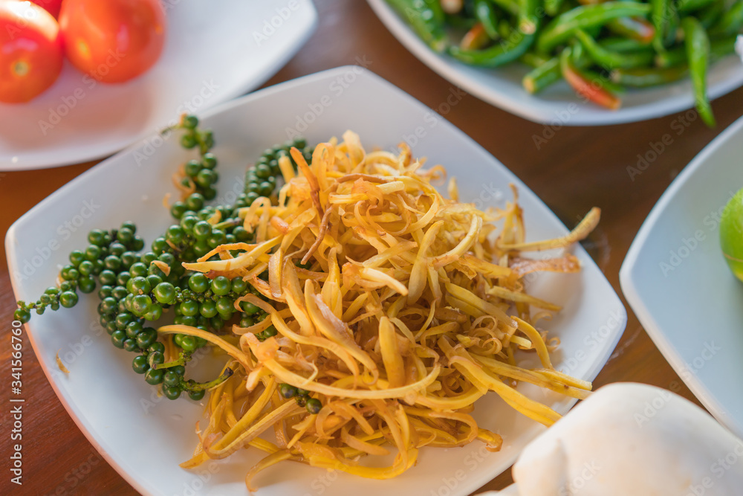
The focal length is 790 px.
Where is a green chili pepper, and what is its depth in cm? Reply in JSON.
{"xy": [698, 65], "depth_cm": 29.0}
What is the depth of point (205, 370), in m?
0.24
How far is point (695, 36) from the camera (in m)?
0.29
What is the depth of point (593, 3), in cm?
30.1
